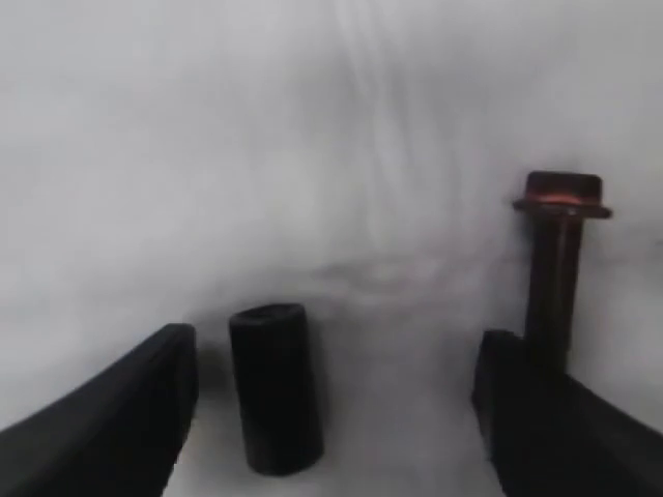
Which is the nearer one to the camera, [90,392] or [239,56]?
[90,392]

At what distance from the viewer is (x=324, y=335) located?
125 millimetres

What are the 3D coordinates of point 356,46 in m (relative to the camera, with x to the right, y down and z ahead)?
(0.006, -0.043, 0.123)

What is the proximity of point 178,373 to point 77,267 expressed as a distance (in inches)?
1.69

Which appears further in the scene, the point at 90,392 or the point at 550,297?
the point at 550,297

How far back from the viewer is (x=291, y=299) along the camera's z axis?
125 millimetres

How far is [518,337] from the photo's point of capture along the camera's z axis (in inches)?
4.84

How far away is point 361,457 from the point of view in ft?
0.412

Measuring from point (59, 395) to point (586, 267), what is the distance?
0.433 ft

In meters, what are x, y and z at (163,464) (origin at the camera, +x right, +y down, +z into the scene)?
(-0.033, 0.047, 0.101)

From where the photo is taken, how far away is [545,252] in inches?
4.46

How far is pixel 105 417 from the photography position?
0.253 feet

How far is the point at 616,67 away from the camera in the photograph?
121mm

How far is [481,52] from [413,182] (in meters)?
0.035

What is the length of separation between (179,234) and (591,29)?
109 mm

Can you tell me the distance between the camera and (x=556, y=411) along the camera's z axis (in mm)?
83

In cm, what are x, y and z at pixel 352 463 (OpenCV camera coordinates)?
(0.5, 5.8, 12.6)

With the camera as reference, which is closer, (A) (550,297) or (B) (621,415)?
(B) (621,415)

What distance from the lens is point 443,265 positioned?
0.404 ft

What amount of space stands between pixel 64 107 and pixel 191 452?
3.56 inches

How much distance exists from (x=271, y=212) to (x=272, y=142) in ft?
0.056
